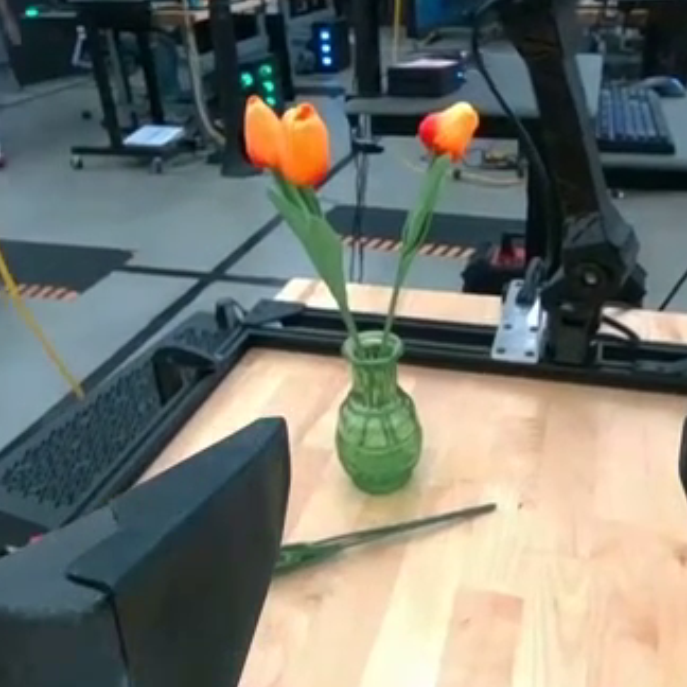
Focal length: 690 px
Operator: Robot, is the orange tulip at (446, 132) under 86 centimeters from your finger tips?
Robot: yes
